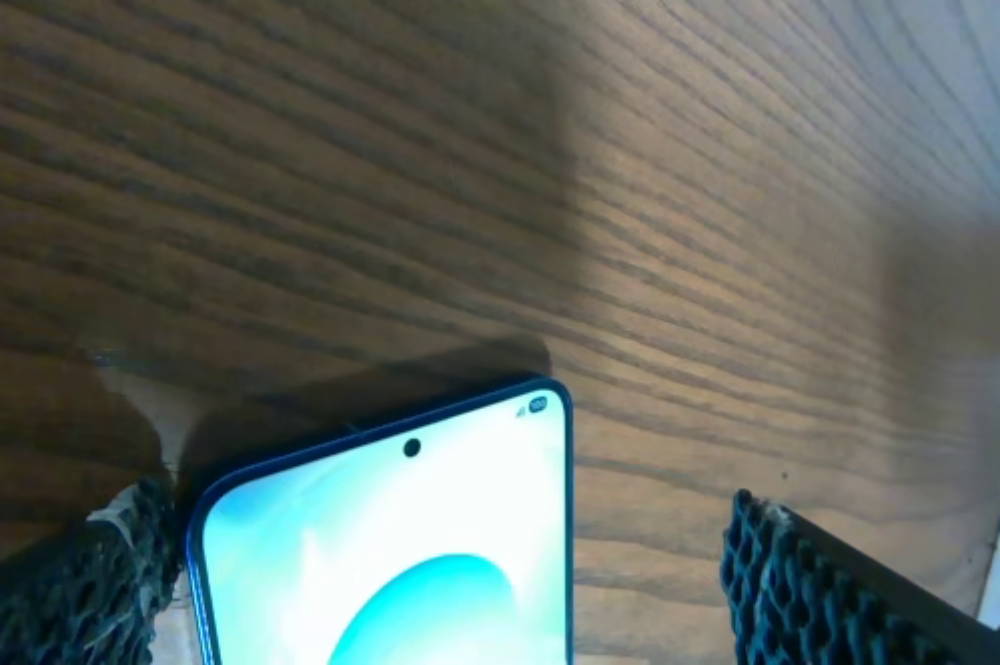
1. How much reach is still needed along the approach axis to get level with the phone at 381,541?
approximately 1.2 cm
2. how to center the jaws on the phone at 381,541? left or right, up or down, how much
left: 1.1 cm, then down: 1.4 cm
